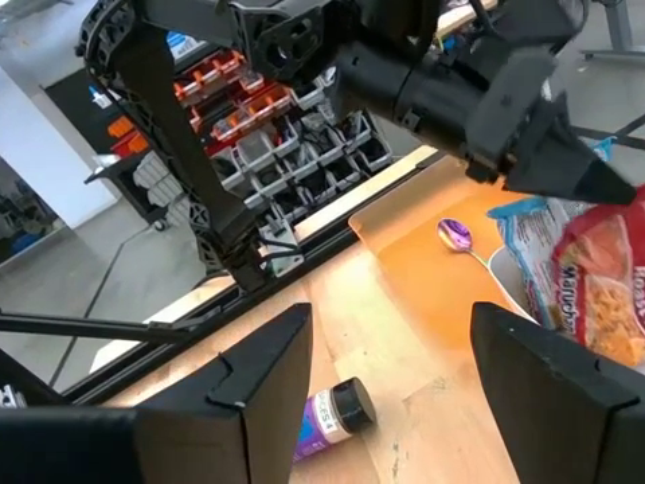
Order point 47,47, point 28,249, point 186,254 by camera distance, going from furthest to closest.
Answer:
point 28,249, point 47,47, point 186,254

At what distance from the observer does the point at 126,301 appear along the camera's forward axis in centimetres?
333.6

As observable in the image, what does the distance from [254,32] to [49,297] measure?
461.5 centimetres

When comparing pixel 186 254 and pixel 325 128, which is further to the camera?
pixel 186 254

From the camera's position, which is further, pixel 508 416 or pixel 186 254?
pixel 186 254

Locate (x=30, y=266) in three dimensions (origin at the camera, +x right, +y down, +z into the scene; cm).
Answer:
(-346.5, 29.5, 533.2)

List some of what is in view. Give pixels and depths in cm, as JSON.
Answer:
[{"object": "ramen packet", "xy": [628, 274], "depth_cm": 26.8}, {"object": "blue-and-white packet", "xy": [538, 262], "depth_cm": 32.3}]

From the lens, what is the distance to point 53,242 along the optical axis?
5417 mm

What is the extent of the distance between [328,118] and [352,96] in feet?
6.648

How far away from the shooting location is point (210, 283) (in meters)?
0.815

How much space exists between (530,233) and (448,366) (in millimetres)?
153

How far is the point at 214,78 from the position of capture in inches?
81.44

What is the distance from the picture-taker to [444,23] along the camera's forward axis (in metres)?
2.061

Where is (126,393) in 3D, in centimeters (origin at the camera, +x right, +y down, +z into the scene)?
(-29.4, 22.8, 66.7)

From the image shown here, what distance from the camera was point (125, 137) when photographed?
2461 mm

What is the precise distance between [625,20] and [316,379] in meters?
3.038

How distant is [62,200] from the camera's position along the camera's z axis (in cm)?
505.3

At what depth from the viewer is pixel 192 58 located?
2.029 m
